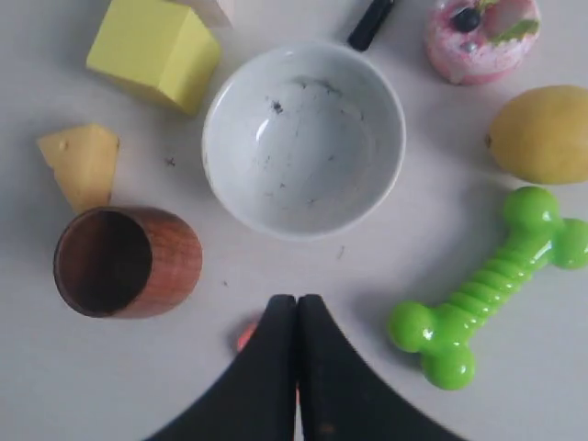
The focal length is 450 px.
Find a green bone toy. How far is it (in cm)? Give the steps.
Position in the image: (542, 239)
Endpoints: (421, 356), (560, 217)
Size in pixels = √((560 - 421)² + (356 - 217)²) = 197 px
True size ≈ 11.4 cm
Depth = focal length · true size / size in pixels = 450 · 11.4 / 197 = 26.0 cm
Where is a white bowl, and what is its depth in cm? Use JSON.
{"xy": [305, 135], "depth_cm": 32.1}
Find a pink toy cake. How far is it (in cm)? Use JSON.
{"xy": [479, 39], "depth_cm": 27.5}
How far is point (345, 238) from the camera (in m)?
0.314
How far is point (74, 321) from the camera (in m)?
0.350
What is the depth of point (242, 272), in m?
0.326
